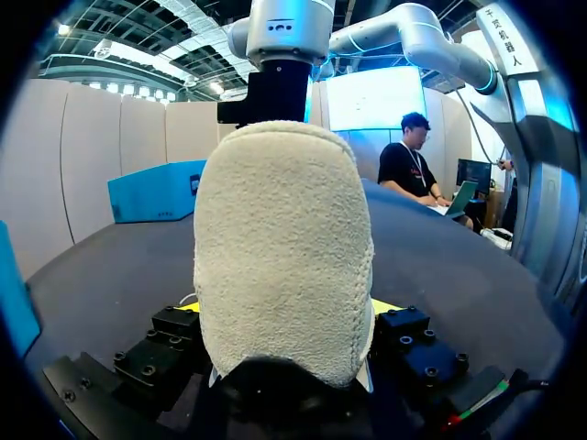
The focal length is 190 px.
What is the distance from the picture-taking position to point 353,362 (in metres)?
0.049

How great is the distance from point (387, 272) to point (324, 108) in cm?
231.4

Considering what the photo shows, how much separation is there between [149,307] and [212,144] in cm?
284.4

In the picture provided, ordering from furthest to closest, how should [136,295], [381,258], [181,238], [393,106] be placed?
[393,106] → [181,238] → [381,258] → [136,295]

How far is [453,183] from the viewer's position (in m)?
1.772

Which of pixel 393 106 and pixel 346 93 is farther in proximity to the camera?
pixel 346 93

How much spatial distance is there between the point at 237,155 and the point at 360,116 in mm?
2017

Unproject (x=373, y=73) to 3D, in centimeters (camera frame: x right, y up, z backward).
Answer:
(79.9, 146.8, -133.6)

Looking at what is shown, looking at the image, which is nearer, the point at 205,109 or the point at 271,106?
the point at 271,106

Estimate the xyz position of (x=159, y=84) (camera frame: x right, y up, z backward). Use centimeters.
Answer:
(-360.2, 380.1, -328.0)

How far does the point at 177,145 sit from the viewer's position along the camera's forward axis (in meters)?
2.119

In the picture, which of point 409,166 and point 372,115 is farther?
point 372,115

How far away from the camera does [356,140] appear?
1.960 metres

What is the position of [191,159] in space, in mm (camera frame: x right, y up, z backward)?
(-1389, 906, -2322)

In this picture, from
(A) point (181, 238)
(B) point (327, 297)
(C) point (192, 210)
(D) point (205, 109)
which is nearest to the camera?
(B) point (327, 297)

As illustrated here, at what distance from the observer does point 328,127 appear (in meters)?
2.086

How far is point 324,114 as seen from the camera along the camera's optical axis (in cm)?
201.8

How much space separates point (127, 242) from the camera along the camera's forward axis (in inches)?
11.53

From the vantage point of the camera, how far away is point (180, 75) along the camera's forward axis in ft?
11.332

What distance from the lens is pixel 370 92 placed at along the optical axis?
1.454 meters

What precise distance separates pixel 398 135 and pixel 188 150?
2.616 metres

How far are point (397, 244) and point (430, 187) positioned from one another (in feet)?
4.515

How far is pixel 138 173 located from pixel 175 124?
2.331m
